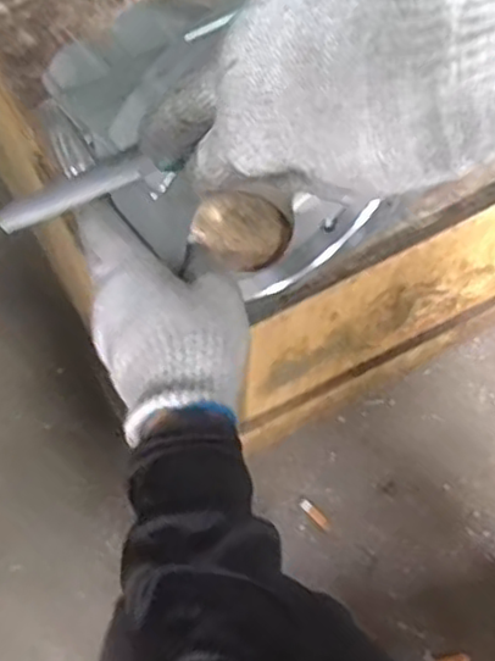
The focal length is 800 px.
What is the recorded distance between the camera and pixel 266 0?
0.251 m

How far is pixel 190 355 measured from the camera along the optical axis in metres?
0.390

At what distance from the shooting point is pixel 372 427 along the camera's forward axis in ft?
3.358

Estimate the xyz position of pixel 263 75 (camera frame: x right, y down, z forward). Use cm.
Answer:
(0.5, -8.0, 24.9)

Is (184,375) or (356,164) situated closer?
(356,164)

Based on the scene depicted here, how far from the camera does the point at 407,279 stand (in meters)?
0.860

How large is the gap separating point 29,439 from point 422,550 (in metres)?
0.493

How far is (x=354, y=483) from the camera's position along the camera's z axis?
986 millimetres

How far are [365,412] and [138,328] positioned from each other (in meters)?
0.671

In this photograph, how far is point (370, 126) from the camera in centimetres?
24.6

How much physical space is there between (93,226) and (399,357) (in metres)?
0.648

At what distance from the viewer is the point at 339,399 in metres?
0.997

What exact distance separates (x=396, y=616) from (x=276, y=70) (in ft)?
2.600

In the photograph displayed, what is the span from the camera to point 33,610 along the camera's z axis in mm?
908

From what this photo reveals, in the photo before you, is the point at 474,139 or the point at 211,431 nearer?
the point at 474,139

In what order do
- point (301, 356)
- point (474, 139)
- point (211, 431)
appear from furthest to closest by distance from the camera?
point (301, 356) > point (211, 431) > point (474, 139)

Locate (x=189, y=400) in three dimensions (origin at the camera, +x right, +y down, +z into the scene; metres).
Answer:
(-0.027, 0.033, 0.375)

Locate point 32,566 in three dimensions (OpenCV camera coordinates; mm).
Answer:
(-252, 275, 932)

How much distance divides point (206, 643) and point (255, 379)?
573 millimetres

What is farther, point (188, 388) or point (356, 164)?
point (188, 388)

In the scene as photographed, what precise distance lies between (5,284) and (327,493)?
510 millimetres

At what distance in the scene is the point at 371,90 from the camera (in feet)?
0.792

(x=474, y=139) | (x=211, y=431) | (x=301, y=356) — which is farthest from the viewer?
(x=301, y=356)
